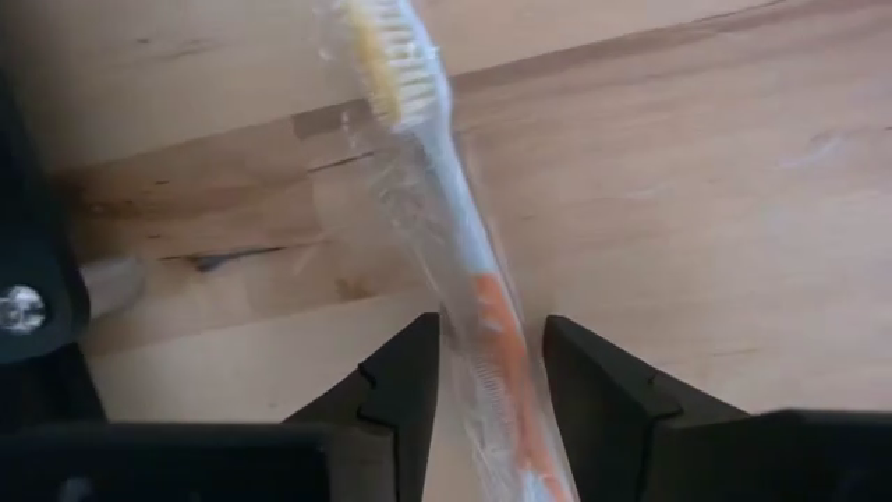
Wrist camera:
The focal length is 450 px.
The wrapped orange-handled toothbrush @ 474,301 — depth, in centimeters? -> In camera coordinates, the wrapped orange-handled toothbrush @ 474,301 has a depth of 10.7 cm.
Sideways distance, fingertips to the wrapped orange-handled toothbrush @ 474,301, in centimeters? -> For the fingers to line up with the wrapped orange-handled toothbrush @ 474,301, the hand should shift 0.4 cm left.
